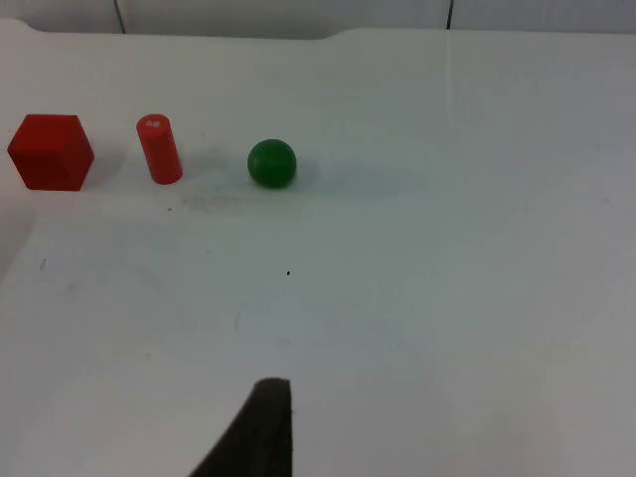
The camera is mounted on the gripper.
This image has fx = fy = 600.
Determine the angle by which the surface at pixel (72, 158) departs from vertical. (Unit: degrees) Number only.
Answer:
3
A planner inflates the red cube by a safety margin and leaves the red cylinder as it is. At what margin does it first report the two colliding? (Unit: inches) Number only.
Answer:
2
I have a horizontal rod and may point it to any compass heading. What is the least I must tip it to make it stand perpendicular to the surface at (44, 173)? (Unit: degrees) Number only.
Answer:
3
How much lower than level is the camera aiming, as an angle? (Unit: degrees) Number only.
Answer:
48
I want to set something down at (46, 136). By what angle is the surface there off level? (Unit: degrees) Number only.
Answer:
1
